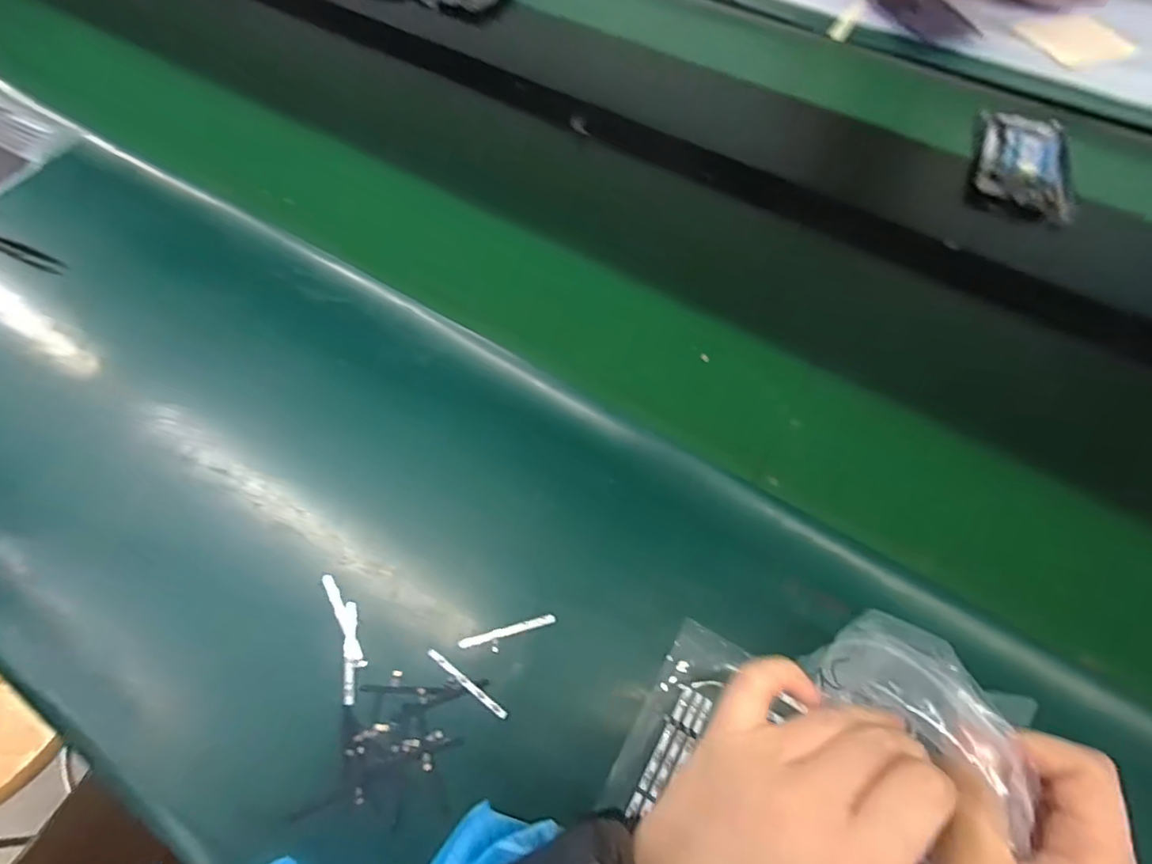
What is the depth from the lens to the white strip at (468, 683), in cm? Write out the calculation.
Edge pixels: (428, 650), (506, 717)
True size parallel to the image plane ≈ 6.2 cm
Size in pixels = √((506 - 428)² + (717 - 650)²) = 103 px
Focal length ≈ 580 px
Distance = focal length × true size / size in pixels = 580 × 6.2 / 103 = 34.9 cm
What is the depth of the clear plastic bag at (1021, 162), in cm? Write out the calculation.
Edge pixels: (1020, 115), (1021, 217)
True size parallel to the image plane ≈ 10.8 cm
Size in pixels = √((1021 - 1020)² + (217 - 115)²) = 102 px
Distance = focal length × true size / size in pixels = 580 × 10.8 / 102 = 61.4 cm
